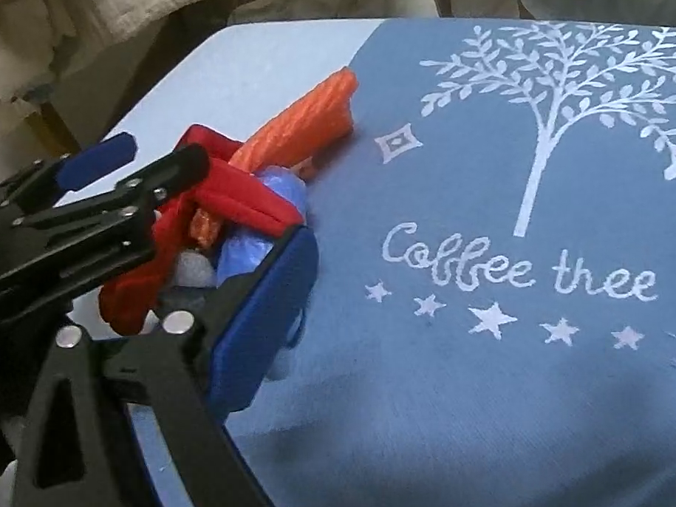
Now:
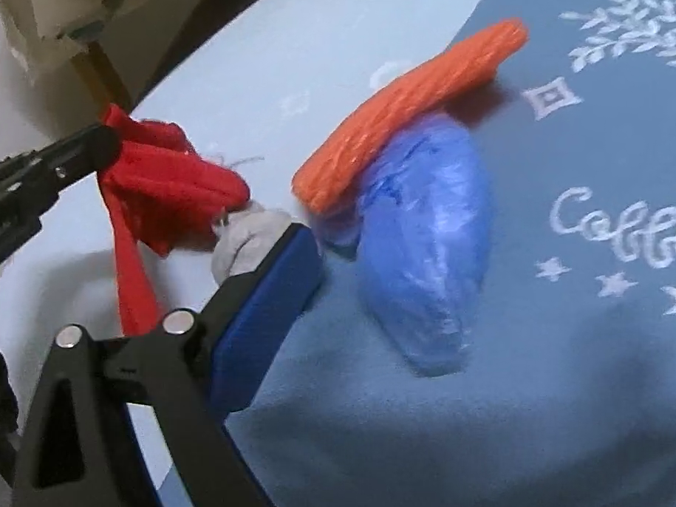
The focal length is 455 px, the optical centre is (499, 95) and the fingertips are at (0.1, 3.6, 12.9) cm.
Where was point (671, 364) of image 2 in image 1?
[468, 375]
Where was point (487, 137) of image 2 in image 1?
[336, 182]
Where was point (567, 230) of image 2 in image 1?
[394, 259]
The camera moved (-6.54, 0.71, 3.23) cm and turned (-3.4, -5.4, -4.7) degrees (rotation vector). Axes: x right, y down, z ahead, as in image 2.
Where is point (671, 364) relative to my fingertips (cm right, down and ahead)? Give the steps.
Same point in image 1: (468, 375)
Lens distortion: too large to triangulate
Depth by eye ≈ 13.1 cm
Right of the camera ≈ 6.0 cm
Down from the camera ≈ 9.5 cm
Offset = (right, down, depth) - fingertips = (6.0, 9.5, 13.1) - (0.1, 3.6, 12.9) = (5.9, 5.9, 0.2) cm
Would closing now pinch that exact spot? no
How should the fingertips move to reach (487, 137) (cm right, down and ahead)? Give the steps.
Same point in image 1: (336, 182)
Lens distortion: too large to triangulate
Depth by eye ≈ 23.1 cm
Right of the camera = (x - centre x) · depth / focal length = (487 - 499) · 23.1 / 455 = -0.6 cm
Down from the camera = (y - centre y) · depth / focal length = (137 - 95) · 23.1 / 455 = 2.1 cm
Offset = (right, down, depth) - fingertips = (-0.6, 2.1, 23.1) - (0.1, 3.6, 12.9) = (-0.7, -1.5, 10.2) cm
Would closing now pinch that exact spot? no
